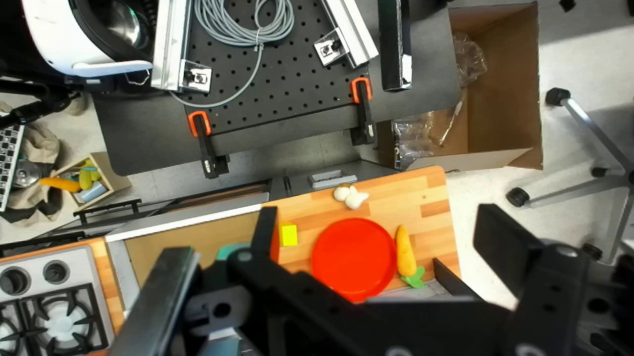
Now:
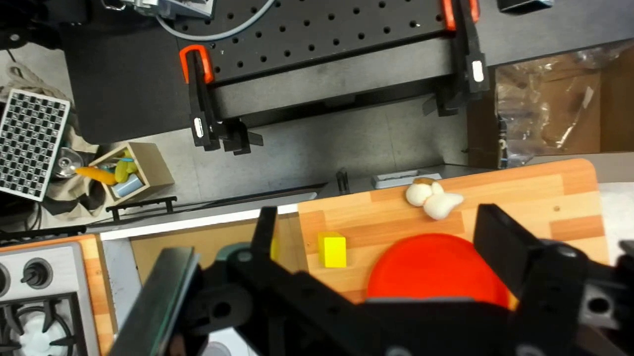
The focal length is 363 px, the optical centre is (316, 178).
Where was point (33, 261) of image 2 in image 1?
[51, 263]
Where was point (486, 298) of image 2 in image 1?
[386, 256]
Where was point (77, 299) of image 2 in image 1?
[92, 288]
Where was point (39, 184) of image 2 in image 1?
[1, 196]
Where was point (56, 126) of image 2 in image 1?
[13, 140]
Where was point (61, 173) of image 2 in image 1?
[19, 183]
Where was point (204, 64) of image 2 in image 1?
[206, 123]
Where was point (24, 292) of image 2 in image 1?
[44, 288]
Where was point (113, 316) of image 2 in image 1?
[121, 298]
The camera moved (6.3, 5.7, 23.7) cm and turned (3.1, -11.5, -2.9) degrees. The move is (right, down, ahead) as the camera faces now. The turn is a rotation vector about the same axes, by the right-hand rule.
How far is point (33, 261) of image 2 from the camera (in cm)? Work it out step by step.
Same point in image 1: (51, 263)
Lens distortion: small
Corrected for the turn = (51, 263) rotated by (-3.1, 11.5, 2.9) degrees = (143, 263)
Disparity in x = 143 − 33 = 110 px
Pixels from centre = 143 − 316 = -173 px
Depth = (focal length × move right − pixels from centre × move ahead) ÷ disparity = (363 × 6.3 − (-173) × 23.7) ÷ 110 = (2286.9 − (-4100.1)) ÷ 110 = 6387 ÷ 110 = 58.1 cm
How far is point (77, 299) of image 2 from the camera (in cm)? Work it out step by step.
Same point in image 1: (92, 288)
Lens distortion: small
Corrected for the turn = (92, 288) rotated by (-3.1, 11.5, 2.9) degrees = (175, 289)
Disparity in x = 175 − 77 = 98 px
Pixels from centre = 175 − 316 = -141 px
Depth = (focal length × move right − pixels from centre × move ahead) ÷ disparity = (363 × 6.3 − (-141) × 23.7) ÷ 98 = (2286.9 − (-3341.7)) ÷ 98 = 5628.6 ÷ 98 = 57.4 cm
